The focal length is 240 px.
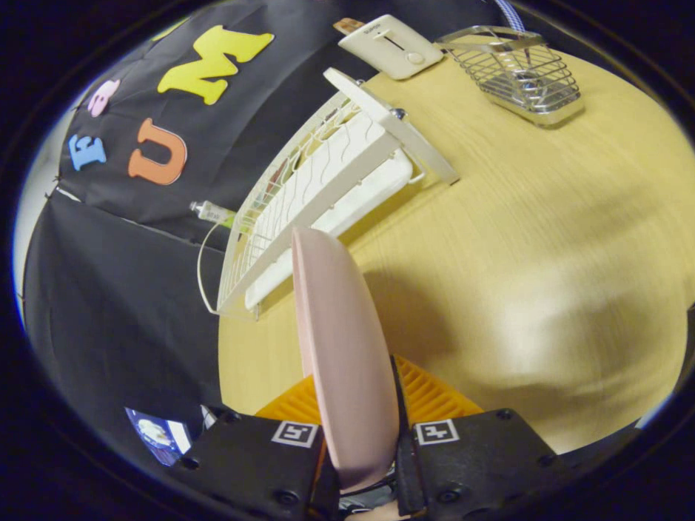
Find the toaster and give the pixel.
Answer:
(393,44)

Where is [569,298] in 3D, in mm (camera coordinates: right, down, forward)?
(131, 25, 93)

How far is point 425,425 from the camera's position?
60 mm

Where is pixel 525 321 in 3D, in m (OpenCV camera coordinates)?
(0.110, 0.044, 0.114)

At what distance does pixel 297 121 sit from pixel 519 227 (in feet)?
2.45

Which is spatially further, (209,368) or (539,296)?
(209,368)

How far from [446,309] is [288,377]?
0.879ft

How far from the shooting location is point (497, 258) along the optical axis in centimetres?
14.2

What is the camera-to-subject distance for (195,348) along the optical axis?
87.1cm

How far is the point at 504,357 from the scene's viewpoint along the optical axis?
4.62 inches

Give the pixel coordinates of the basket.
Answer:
(518, 71)

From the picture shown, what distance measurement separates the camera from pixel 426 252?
19.4 centimetres

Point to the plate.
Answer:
(342, 348)

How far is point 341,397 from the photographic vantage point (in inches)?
2.74

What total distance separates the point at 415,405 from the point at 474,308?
9.5cm

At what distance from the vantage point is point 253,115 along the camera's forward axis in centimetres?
57.3

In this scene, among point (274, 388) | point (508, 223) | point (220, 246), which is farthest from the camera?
point (220, 246)

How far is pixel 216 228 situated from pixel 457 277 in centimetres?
107.3

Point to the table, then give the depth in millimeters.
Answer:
(555, 237), 108 millimeters

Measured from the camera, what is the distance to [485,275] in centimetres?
14.7

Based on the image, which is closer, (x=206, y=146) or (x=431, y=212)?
(x=431, y=212)

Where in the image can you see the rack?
[311,193]
